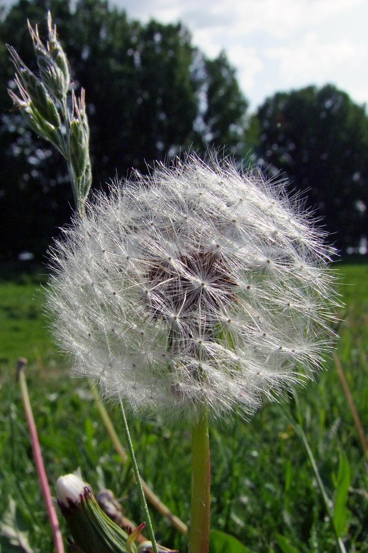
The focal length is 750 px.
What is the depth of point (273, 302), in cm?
18.0
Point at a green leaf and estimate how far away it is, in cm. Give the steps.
Position in the image: (342, 495)
Edge pixels: (338, 536), (344, 454)
Apparent span = sqrt((344 - 338)^2 + (536 - 454)^2) = 82 px
Real span: about 2.2 cm
Depth = focal length * real span / apparent span = 750 * 2.2 / 82 = 20.1 cm
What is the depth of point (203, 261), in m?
0.177
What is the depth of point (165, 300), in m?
0.173
